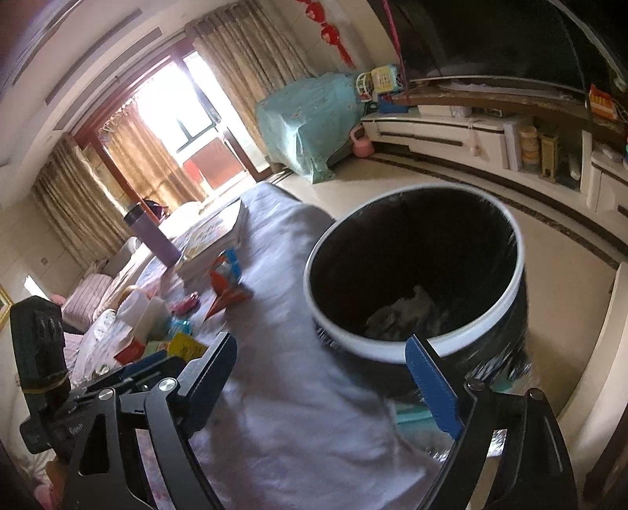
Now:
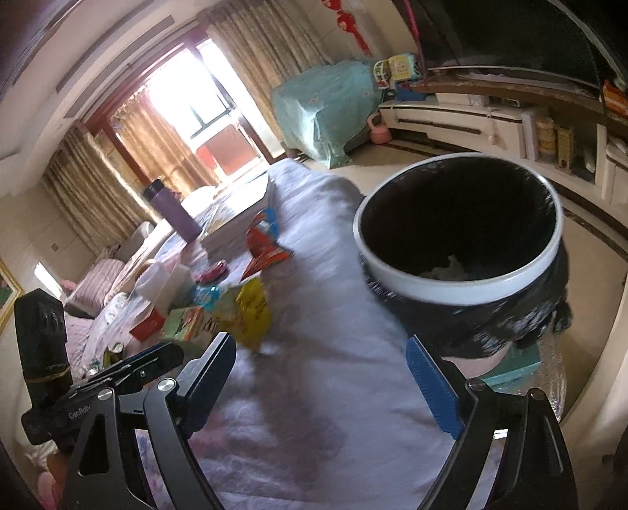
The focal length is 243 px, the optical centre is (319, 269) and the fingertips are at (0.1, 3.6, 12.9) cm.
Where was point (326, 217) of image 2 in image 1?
[286, 256]
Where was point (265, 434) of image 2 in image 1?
[225, 462]
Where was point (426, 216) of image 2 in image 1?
[388, 250]
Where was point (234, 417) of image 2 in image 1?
[201, 444]
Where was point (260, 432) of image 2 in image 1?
[221, 459]
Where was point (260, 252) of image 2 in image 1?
[222, 292]
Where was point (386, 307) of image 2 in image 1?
[331, 354]
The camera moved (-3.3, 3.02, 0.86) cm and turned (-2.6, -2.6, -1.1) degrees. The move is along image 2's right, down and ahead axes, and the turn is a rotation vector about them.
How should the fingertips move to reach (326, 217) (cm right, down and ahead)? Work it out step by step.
Match in image 1: (286, 256)
Lens distortion: small
Corrected for the turn = (286, 256) rotated by (2.6, 2.6, 1.1) degrees = (297, 244)
Disparity in x = 297 - 326 = -29 px
Pixels from centre = 297 - 319 = -22 px
Depth = (focal length * move right - pixels from centre * move ahead) / disparity = (243 * (-3.3) - (-22) * 0.86) / (-29) = (-801.9 - (-18.92)) / (-29) = -782.98 / (-29) = 27.0 cm
Right of the camera = (x - centre x) * depth / focal length = (326 - 319) * 27.0 / 243 = 0.8 cm
Down from the camera = (y - centre y) * depth / focal length = (217 - 269) * 27.0 / 243 = -5.8 cm
Offset = (right, down, depth) - fingertips = (0.8, -5.8, 27.0) - (0.1, 3.6, 12.9) = (0.7, -9.4, 14.1) cm
If I closed now, would that point be between the fingertips? no
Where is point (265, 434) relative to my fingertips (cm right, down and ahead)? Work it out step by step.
Match in image 1: (225, 462)
Lens distortion: too large to triangulate
Depth ≈ 13.9 cm
Right of the camera ≈ -3.8 cm
Down from the camera ≈ 11.6 cm
Offset = (right, down, depth) - fingertips = (-3.8, 11.6, 13.9) - (0.1, 3.6, 12.9) = (-3.9, 8.0, 1.0) cm
If I closed now, would that point be between the fingertips? no
